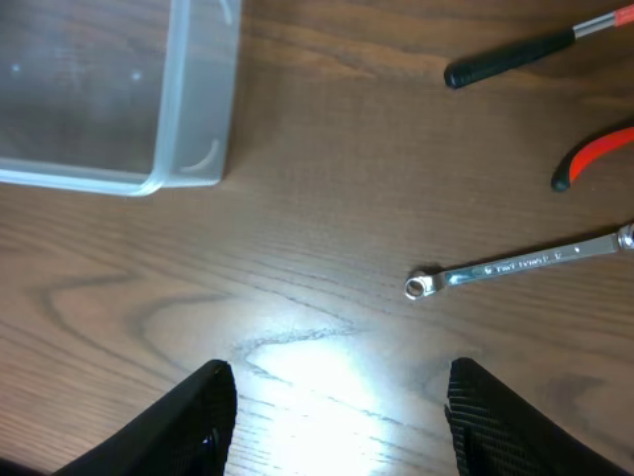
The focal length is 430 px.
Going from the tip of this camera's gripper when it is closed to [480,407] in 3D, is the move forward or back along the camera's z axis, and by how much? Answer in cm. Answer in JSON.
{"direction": "back", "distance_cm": 2.1}

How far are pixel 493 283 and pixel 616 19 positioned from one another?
184 millimetres

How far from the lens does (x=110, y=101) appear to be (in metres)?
0.36

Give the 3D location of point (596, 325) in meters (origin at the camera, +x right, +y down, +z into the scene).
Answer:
(0.186, 0.059, 0.277)

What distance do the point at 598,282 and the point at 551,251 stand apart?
3.7cm

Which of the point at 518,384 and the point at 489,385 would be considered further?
the point at 518,384

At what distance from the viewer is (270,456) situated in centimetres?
34.3

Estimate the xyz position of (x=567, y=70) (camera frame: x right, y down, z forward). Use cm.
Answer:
(16.4, -11.0, 27.2)

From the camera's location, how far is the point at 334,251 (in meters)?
0.32

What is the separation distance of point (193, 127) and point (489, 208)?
8.20 inches

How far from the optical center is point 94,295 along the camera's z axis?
375mm

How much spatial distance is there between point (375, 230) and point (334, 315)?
0.231ft

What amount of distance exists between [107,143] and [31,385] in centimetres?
23.3

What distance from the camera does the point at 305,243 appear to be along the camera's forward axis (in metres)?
0.32

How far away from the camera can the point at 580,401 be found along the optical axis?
0.28 metres

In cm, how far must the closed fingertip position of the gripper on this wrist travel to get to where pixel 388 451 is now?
26.1

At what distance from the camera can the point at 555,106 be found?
0.28 m

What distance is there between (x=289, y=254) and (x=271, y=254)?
0.01m

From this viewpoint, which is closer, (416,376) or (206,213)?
(416,376)

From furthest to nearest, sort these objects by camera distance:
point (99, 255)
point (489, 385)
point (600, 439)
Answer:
1. point (99, 255)
2. point (600, 439)
3. point (489, 385)

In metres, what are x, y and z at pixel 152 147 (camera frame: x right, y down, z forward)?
(-0.133, -0.073, 0.352)

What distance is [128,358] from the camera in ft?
1.22

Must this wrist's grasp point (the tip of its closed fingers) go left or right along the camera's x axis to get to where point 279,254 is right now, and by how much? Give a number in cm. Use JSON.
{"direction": "left", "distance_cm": 3.2}

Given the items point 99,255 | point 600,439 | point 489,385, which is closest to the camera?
point 489,385

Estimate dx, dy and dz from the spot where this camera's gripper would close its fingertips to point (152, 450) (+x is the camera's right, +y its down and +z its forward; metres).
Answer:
(-0.026, -0.005, -0.036)

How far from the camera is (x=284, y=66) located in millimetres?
320

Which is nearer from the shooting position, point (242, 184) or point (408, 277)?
point (408, 277)
